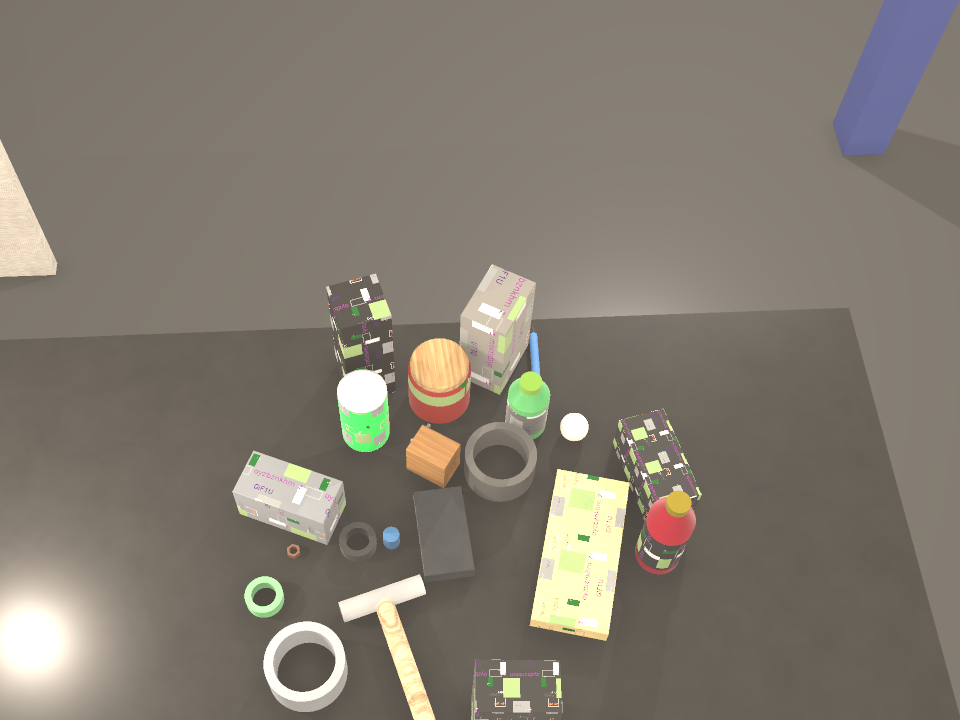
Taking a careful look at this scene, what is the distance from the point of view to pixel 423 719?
1.441 m

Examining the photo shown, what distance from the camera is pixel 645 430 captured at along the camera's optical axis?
5.263 ft

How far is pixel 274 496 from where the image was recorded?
5.035ft

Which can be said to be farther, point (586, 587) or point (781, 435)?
point (781, 435)

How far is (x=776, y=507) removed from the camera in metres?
1.630

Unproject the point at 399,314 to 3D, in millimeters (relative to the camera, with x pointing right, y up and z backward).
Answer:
(-195, 110, -2877)

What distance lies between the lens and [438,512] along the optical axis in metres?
1.583

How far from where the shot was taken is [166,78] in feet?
10.658

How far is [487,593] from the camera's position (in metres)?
1.552

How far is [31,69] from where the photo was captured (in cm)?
324.9

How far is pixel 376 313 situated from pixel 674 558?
49.8 centimetres

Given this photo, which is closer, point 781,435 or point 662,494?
point 662,494

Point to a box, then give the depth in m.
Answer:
[443,534], 1.567 m

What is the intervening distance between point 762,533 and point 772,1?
2327mm

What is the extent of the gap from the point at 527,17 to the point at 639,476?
7.093 feet

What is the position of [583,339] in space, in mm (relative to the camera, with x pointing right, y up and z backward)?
(153, 30, -1761)

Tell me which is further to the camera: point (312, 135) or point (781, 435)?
point (312, 135)

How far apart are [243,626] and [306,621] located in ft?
0.322
